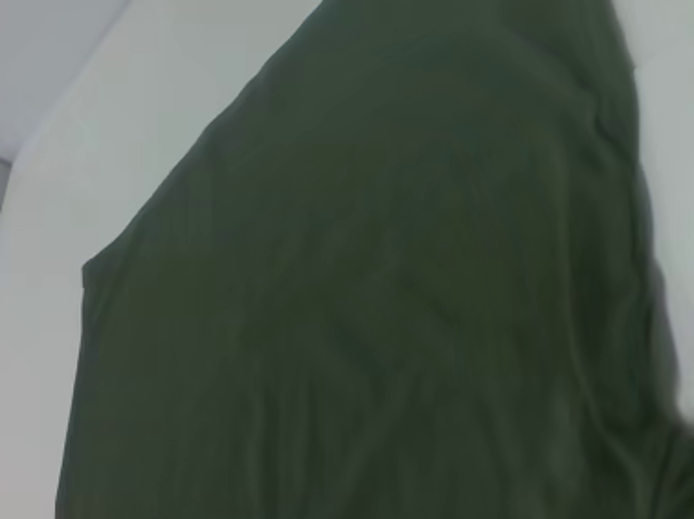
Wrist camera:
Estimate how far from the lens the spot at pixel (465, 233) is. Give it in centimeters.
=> around 49.3cm
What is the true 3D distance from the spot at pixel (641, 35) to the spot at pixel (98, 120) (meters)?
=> around 0.746m
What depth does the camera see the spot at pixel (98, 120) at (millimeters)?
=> around 1094mm
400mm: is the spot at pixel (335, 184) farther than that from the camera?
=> yes
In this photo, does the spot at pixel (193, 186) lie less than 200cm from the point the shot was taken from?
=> yes
